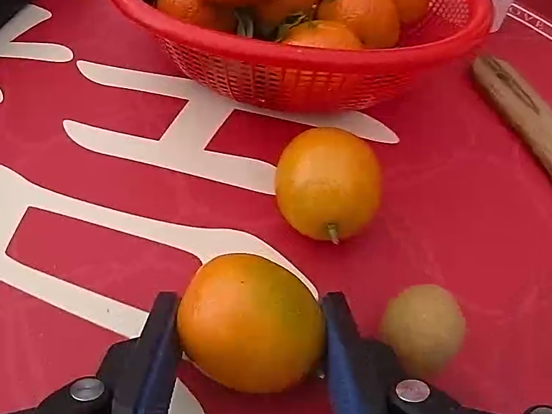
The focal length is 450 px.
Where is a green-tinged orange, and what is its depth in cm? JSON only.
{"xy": [251, 323], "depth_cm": 9.7}
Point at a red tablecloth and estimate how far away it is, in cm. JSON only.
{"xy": [502, 245], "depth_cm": 14.6}
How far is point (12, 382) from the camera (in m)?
0.11
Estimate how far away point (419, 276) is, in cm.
13.9
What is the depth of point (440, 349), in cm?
10.4
